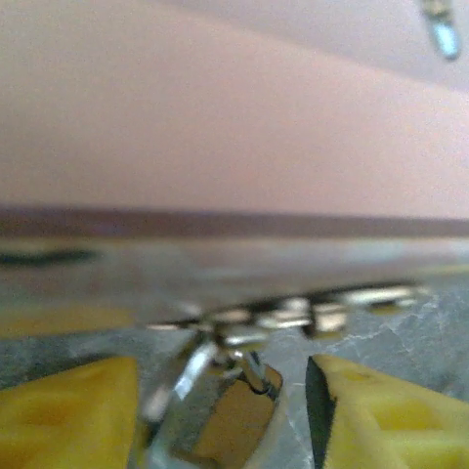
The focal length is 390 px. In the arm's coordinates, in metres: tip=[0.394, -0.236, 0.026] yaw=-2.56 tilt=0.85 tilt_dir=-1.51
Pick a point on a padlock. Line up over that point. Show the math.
Padlock: at (239, 430)
Going straight down, the gripper lands at: (191, 373)
Offset right in the picture ≈ 0.015 m
Offset up in the picture ≈ -0.016 m
Picture right, in the arm's axes = (cos(yaw), sin(yaw)) = (cos(-2.56), sin(-2.56)) = (-0.836, -0.549)
Picture up, in the arm's axes = (-sin(yaw), cos(yaw)) = (0.549, -0.836)
Move = offset right × picture right + offset up × picture up = 0.015 × (-0.836, -0.549) + (-0.016) × (0.549, -0.836) = (-0.021, 0.005) m
New position = tip + move = (0.394, -0.236) + (-0.021, 0.005) = (0.373, -0.231) m
Distance to move = √((-0.021)² + 0.005²) = 0.022 m
Lined up to begin with (within 0.02 m)? 0.022 ≥ 0.02, so no
